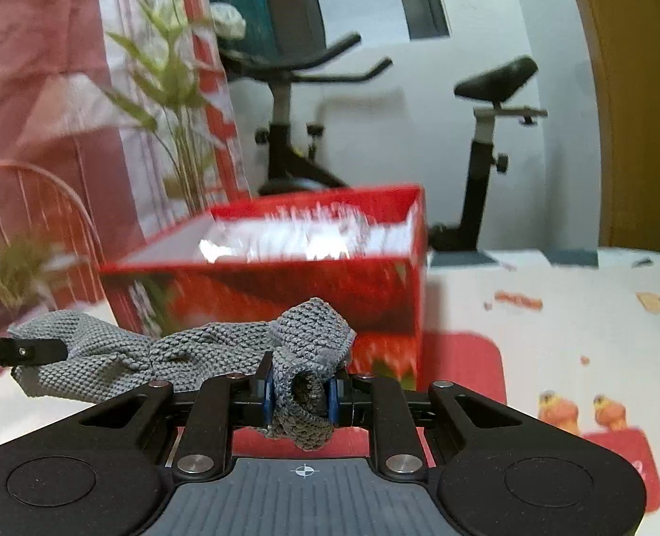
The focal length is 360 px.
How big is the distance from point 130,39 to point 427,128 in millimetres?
913

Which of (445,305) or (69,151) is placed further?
(69,151)

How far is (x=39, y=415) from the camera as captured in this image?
0.266m

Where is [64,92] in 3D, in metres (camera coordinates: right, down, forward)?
(-0.452, -0.312, 0.428)

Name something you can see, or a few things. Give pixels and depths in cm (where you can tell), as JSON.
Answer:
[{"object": "red wire chair", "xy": [19, 211]}, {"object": "red mat", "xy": [460, 363], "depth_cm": 29.1}, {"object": "exercise bike", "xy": [483, 145], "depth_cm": 80.2}, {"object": "plant", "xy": [166, 102], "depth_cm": 66.3}]

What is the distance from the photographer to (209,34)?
0.758 meters

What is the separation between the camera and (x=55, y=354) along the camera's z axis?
0.654 feet

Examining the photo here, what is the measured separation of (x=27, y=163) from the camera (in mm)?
385

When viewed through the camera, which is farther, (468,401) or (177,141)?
(177,141)

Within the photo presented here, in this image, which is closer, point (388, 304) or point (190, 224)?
point (388, 304)

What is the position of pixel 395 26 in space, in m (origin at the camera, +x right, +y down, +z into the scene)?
(0.261, -0.896, 1.076)

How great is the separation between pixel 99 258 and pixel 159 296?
0.378 meters

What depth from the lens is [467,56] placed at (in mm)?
937

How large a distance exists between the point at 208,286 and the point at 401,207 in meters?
0.248

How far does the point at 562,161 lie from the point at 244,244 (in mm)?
892

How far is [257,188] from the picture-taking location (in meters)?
1.072

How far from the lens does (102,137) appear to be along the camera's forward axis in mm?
523

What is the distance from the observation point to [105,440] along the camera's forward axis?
5.7 centimetres
